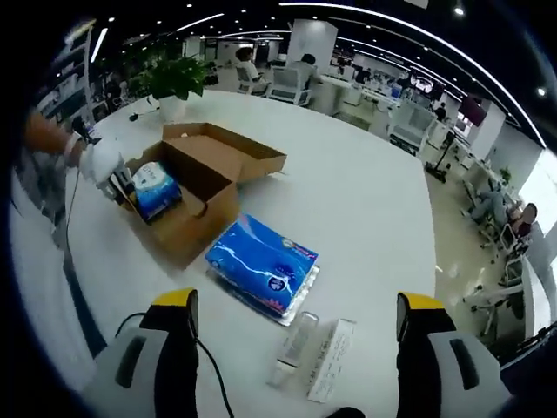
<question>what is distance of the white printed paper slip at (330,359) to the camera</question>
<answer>15.3cm</answer>
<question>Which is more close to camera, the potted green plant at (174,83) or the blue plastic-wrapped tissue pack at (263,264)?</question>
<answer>The blue plastic-wrapped tissue pack</answer>
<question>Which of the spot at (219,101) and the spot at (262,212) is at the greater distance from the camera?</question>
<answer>The spot at (219,101)</answer>
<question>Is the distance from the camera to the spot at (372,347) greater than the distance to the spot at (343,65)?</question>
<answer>Nope</answer>
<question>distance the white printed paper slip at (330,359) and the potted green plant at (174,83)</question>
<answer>95.7cm</answer>
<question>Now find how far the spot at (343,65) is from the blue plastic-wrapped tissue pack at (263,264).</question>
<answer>607.3cm</answer>
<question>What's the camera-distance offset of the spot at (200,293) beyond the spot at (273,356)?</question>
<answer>4.3cm</answer>
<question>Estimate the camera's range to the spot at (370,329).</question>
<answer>23.8cm</answer>
